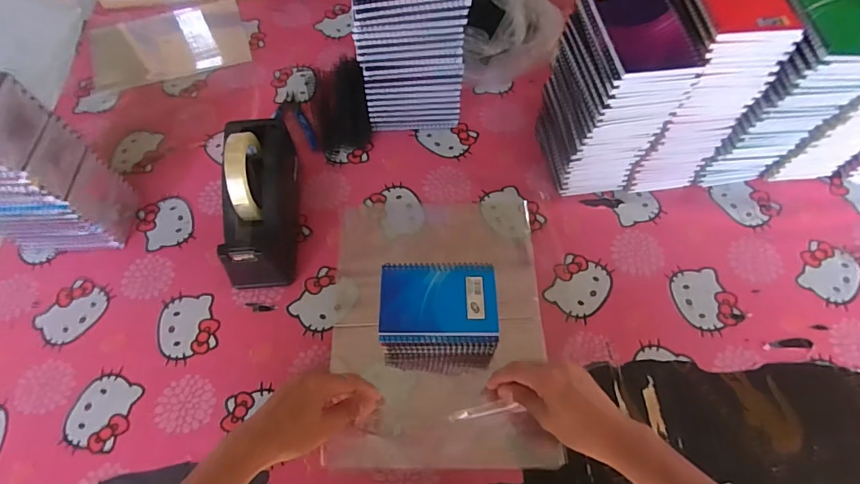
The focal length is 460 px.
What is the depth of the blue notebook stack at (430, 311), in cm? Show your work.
Edges: (378, 317), (499, 317)
Actual span: about 13.9 cm
Span in the image = 499 - 378 = 121 px
Depth = focal length * actual span / span in the image = 460 * 13.9 / 121 = 52.8 cm
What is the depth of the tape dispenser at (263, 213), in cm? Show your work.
Edges: (259, 119), (259, 288)
Actual span: about 21.2 cm
Span in the image = 288 - 119 = 169 px
Depth = focal length * actual span / span in the image = 460 * 21.2 / 169 = 57.7 cm
